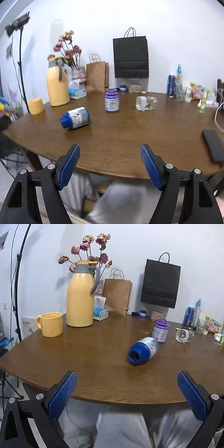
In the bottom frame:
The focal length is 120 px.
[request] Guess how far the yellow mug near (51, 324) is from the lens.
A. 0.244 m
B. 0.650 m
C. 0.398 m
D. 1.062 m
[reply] C
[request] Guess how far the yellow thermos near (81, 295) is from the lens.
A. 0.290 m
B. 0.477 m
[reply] B
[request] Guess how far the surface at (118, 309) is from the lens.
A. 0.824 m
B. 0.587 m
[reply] A
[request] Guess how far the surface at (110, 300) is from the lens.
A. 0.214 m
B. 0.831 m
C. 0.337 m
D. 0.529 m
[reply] B
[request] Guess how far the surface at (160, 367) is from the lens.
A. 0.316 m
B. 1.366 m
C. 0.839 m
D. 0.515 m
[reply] A
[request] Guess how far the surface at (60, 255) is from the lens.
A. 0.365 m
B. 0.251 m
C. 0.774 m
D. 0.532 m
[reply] C
